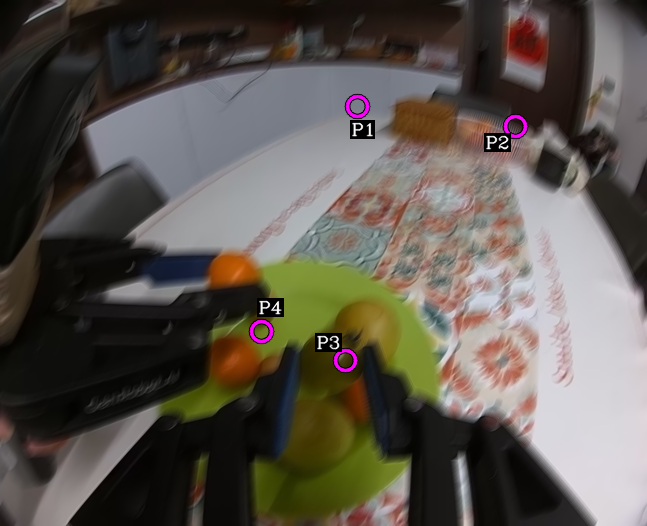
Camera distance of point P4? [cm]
The distance between the lens and point P4 is 21.9 cm.
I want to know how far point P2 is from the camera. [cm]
Point P2 appears at a camera distance of 145.0 cm.
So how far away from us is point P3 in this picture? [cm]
In this image, the depth of point P3 is roughly 10.1 cm.
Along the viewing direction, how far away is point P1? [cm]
Seen from the camera, point P1 lies at a depth of 158.6 cm.
